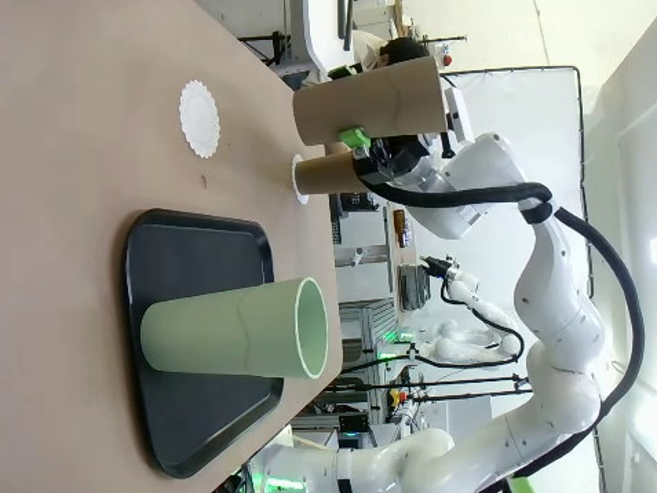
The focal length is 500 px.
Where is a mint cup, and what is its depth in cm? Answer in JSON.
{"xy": [265, 331], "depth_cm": 38.6}
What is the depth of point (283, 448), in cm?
101.7
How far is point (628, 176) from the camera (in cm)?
352.9
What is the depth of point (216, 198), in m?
0.586
